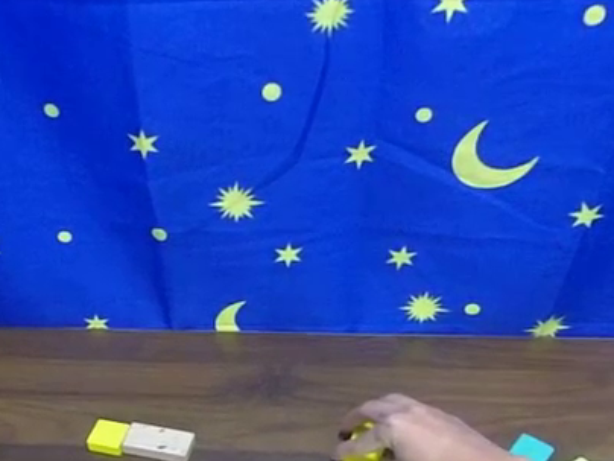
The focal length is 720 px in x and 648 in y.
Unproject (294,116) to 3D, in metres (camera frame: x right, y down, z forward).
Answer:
(-0.012, -0.103, 0.631)

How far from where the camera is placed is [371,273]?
0.731 m

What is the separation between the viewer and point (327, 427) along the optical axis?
25.09 inches

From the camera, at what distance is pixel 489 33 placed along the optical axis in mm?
600

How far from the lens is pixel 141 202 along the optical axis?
25.73 inches

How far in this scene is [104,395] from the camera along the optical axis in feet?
2.161

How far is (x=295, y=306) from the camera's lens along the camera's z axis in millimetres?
747

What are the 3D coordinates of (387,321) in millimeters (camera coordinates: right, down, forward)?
(84, 107, 766)

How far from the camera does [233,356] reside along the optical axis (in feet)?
2.375

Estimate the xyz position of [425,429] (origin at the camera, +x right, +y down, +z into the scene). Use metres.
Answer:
(0.089, 0.165, 0.533)

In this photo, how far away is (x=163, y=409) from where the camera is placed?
64.7cm

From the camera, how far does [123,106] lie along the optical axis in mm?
603
